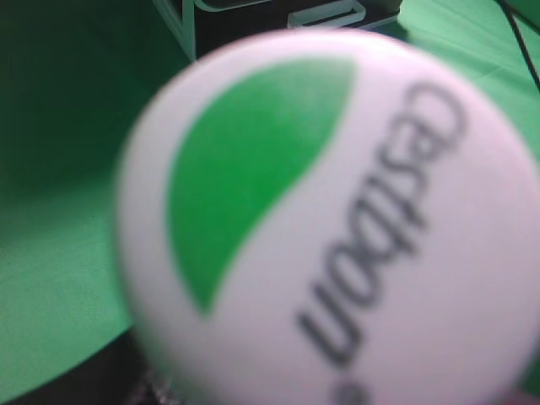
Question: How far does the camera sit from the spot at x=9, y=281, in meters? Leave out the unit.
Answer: 0.374

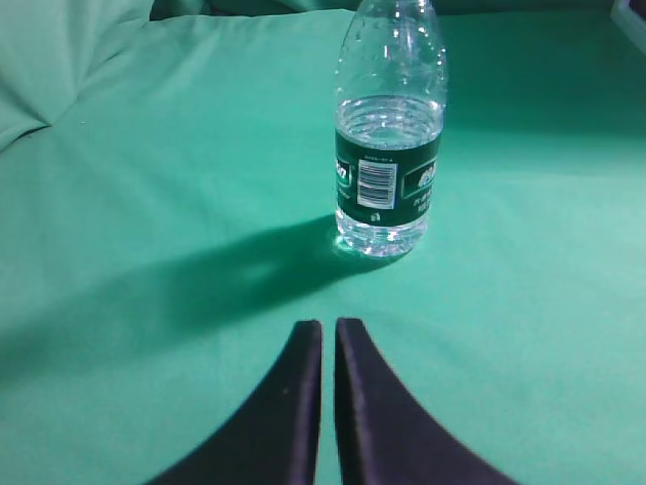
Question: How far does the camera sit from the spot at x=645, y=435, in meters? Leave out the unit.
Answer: 0.231

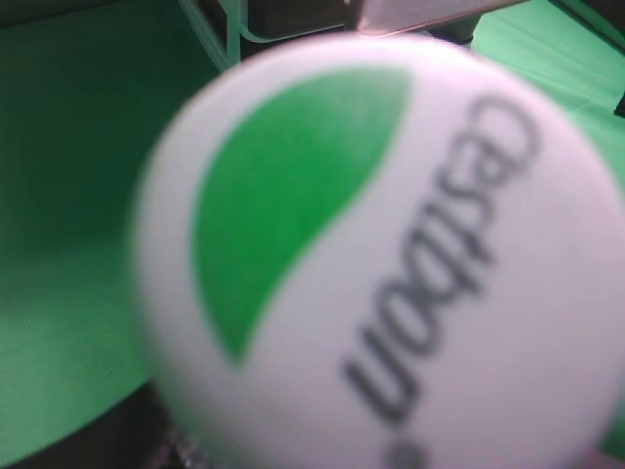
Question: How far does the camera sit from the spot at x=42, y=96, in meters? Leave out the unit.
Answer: 0.518

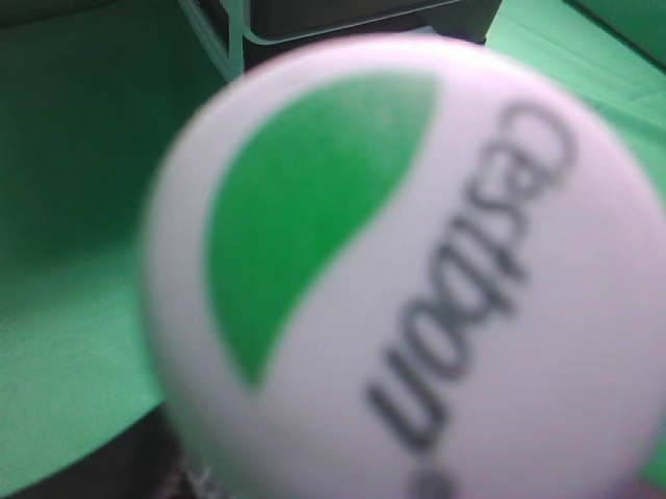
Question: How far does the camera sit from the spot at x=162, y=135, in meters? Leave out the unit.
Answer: 0.527

